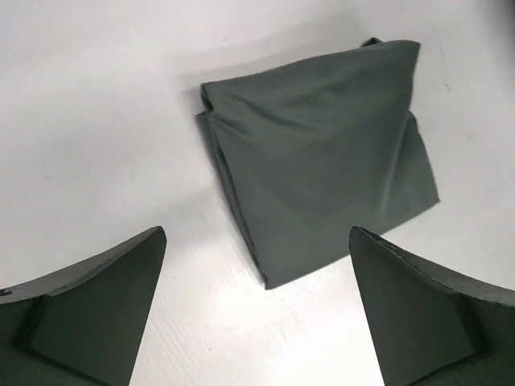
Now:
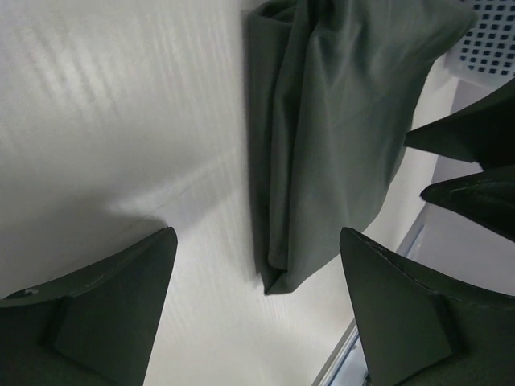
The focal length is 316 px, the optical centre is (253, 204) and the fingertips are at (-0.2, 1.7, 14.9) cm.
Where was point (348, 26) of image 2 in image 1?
[221, 106]
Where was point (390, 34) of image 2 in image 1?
[277, 96]
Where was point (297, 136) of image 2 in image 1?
[230, 172]
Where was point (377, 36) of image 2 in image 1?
[263, 102]
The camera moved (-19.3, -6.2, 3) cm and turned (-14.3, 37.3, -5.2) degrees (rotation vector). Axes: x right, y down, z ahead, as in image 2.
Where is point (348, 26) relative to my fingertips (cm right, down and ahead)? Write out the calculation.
Same point in image 1: (221, 106)
Lens distortion: small
Corrected for the turn = (221, 106) rotated by (14.3, -37.3, 5.2) degrees = (-51, -70)
Shift in x = -51 - 348 = -399 px
Pixels from centre = -51 - 253 = -304 px
Depth = (focal length * move right - pixels from centre * move ahead) / shift = (316 * (-19.3) - (-304) * 3) / (-399) = (-6098.8 - (-912)) / (-399) = -5186.8 / (-399) = 13.0 cm
Right of the camera ≈ 4.0 cm
Down from the camera ≈ -7.5 cm
From the fingertips = (right, down, depth) - fingertips = (4.0, -7.5, 13.0) - (-0.2, 1.7, 14.9) = (4.2, -9.2, -1.9) cm
Between the fingers? no
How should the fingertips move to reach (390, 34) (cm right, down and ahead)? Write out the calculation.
Same point in image 1: (277, 96)
Lens distortion: small
Corrected for the turn = (277, 96) rotated by (14.3, -37.3, 5.2) degrees = (52, -45)
Shift in x = 52 - 390 = -338 px
Pixels from centre = 52 - 253 = -201 px
Depth = (focal length * move right - pixels from centre * move ahead) / shift = (316 * (-19.3) - (-201) * 3) / (-338) = (-6098.8 - (-603)) / (-338) = -5495.8 / (-338) = 16.3 cm
Right of the camera ≈ 7.3 cm
Down from the camera ≈ -9.1 cm
From the fingertips = (right, down, depth) - fingertips = (7.3, -9.1, 16.3) - (-0.2, 1.7, 14.9) = (7.5, -10.8, 1.4) cm
Between the fingers? no
